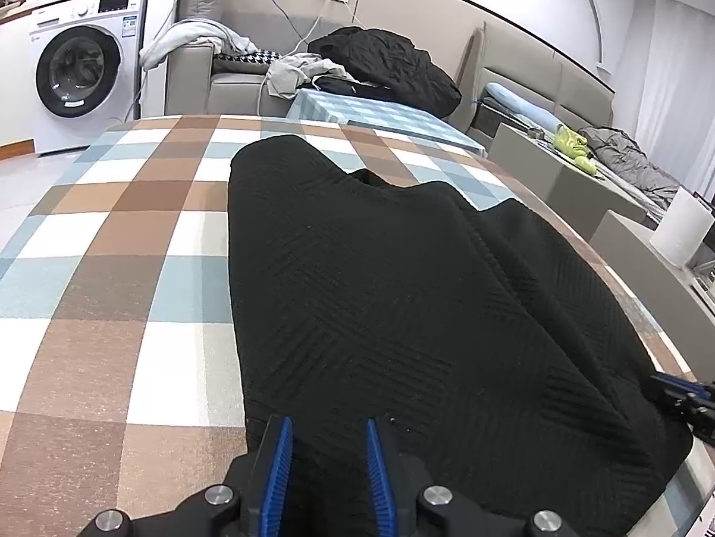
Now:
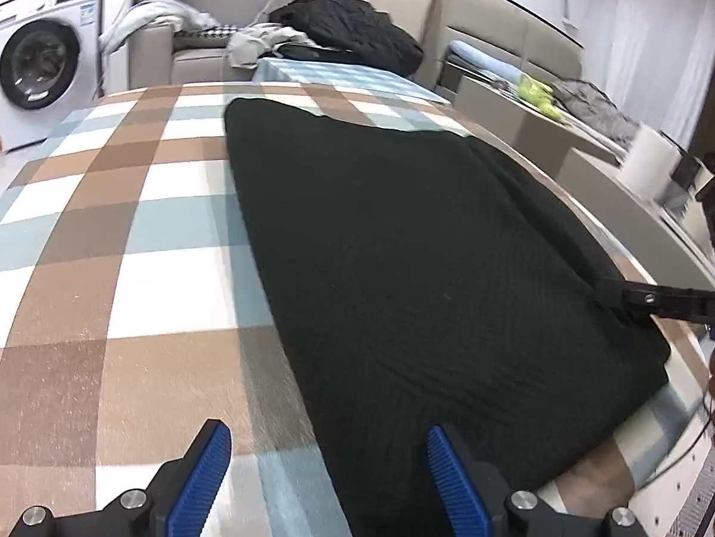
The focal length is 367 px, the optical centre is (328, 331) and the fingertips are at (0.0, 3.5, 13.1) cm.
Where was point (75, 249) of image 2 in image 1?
[95, 305]
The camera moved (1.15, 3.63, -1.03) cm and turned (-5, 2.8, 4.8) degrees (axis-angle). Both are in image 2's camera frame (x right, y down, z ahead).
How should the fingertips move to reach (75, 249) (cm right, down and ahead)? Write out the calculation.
In image 1: (95, 305)
Lens distortion: too large to triangulate
Estimated depth ~ 20.9 cm
Right of the camera ~ -17.9 cm
Down from the camera ~ -5.8 cm
Offset = (right, down, depth) - fingertips = (-17.9, -5.8, 20.9) - (0.0, 3.5, 13.1) = (-17.9, -9.3, 7.8) cm
Between the fingers? no
